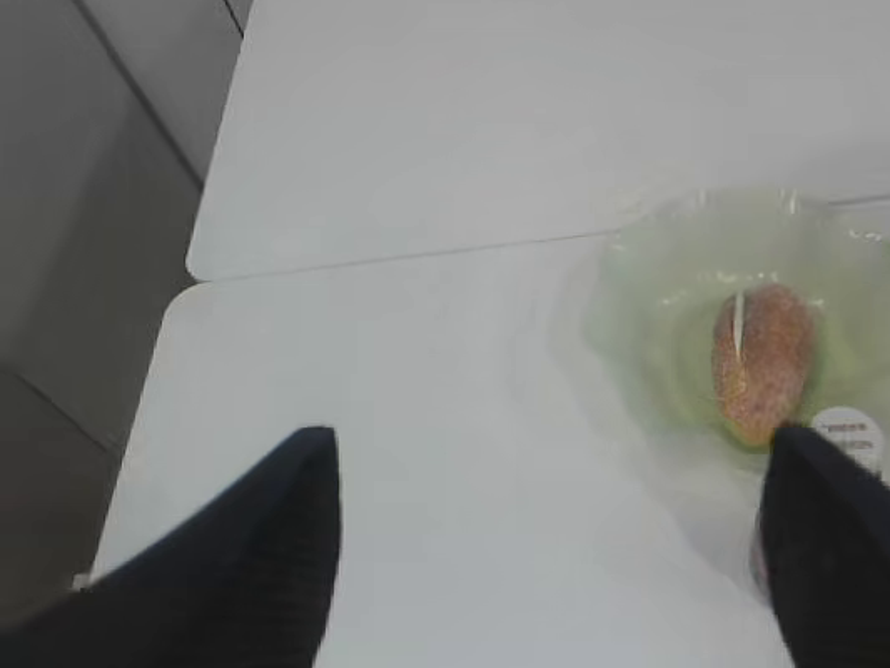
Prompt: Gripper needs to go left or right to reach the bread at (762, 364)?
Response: right

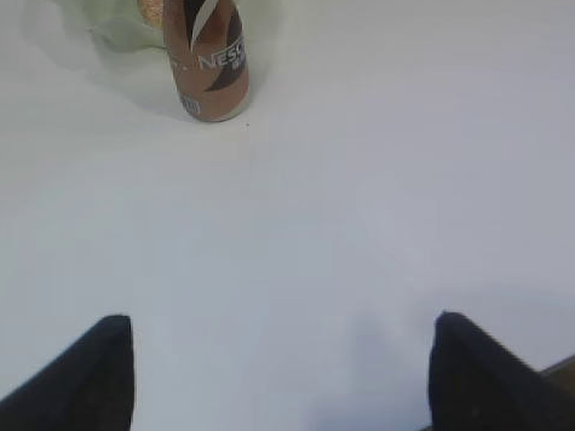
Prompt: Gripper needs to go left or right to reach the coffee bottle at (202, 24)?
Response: left

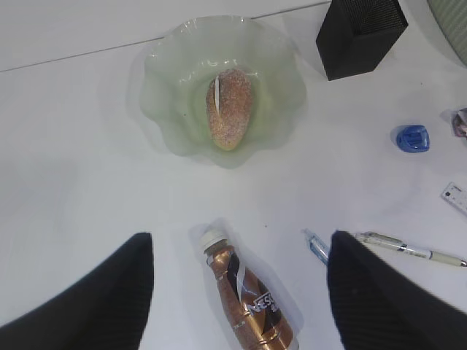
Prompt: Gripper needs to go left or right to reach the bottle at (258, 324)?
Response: right

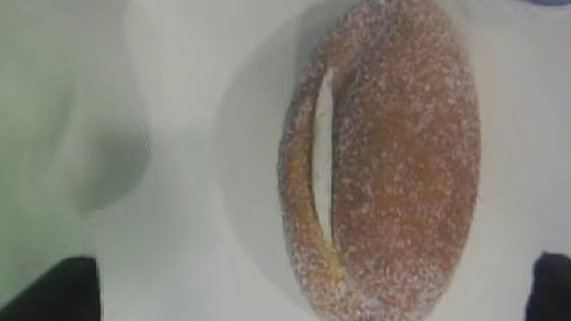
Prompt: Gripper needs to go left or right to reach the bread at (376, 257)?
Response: right

